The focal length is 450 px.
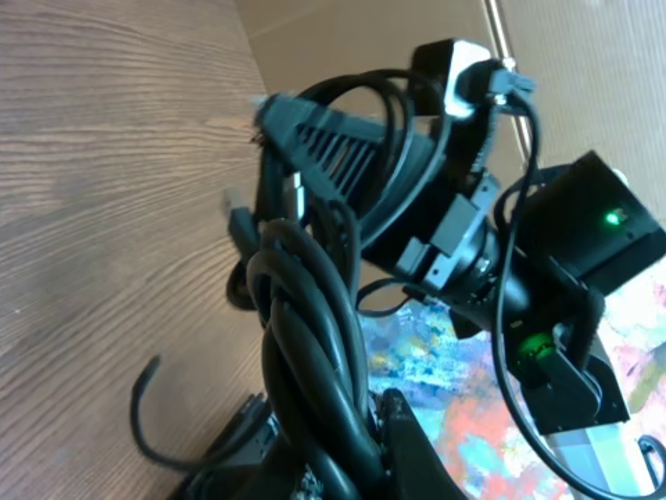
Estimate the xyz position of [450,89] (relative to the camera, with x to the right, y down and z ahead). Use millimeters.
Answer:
(60, -82, 228)

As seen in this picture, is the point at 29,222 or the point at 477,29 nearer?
the point at 29,222

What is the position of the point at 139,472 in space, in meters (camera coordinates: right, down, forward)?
(-0.180, 0.208, 0.430)

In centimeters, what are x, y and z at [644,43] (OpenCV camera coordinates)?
(49.4, -32.7, 67.9)

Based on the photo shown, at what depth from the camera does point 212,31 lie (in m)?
0.760

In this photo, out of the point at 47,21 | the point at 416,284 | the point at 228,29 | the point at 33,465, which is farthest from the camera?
the point at 228,29

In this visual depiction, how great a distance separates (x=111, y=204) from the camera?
481 mm

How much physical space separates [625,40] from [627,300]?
456 millimetres

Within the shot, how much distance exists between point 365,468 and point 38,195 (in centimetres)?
43.7

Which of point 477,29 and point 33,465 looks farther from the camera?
point 477,29

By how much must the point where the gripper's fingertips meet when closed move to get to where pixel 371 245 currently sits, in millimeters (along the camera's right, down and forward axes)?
(14, -36, 123)

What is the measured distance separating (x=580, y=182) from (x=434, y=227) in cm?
9.4

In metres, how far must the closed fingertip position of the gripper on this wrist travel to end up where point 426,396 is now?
0.992

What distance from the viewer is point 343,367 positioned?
78 millimetres

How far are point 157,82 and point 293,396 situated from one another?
614 millimetres

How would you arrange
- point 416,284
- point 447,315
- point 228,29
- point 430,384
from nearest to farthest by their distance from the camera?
point 416,284 → point 228,29 → point 447,315 → point 430,384

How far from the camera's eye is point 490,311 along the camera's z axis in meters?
0.259

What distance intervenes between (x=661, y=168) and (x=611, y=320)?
0.295 m

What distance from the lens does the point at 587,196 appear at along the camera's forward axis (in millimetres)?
237

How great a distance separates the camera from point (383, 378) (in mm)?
1040

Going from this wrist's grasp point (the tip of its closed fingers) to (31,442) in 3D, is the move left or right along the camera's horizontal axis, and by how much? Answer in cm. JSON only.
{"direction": "left", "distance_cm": 23.4}

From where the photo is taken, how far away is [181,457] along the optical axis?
47.8 cm

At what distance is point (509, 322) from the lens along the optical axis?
0.272m

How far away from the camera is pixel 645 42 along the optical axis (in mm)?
678

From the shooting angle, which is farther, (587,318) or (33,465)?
(33,465)

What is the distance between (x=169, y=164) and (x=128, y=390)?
279 mm

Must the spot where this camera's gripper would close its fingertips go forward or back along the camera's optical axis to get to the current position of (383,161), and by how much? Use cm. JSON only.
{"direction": "forward", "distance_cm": 11.5}
